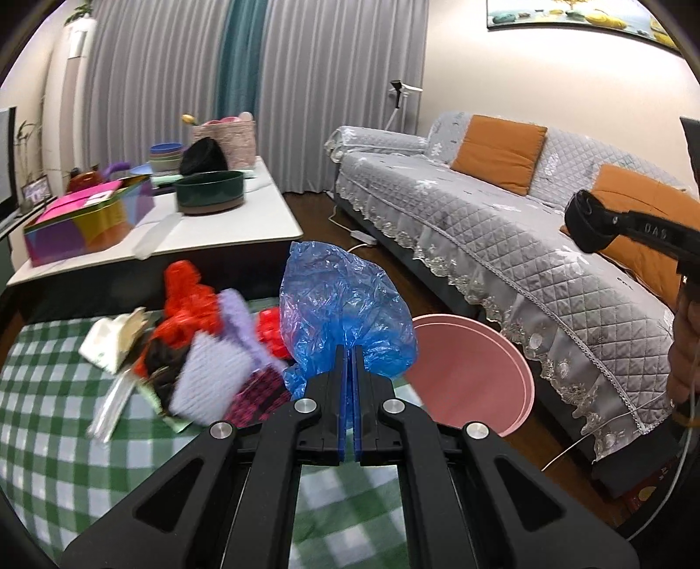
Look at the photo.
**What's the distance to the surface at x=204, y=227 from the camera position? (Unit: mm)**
Around 369 mm.

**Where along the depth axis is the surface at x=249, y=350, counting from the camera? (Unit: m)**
About 0.272 m from the camera.

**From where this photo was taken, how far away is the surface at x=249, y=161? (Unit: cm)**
Somewhere near 79.0 cm.

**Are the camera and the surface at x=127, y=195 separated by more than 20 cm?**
Yes

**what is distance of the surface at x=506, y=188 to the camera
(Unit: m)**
It's roughly 1.091 m from the lens.

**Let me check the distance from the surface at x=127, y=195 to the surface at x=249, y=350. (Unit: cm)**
I get 35.3 cm.

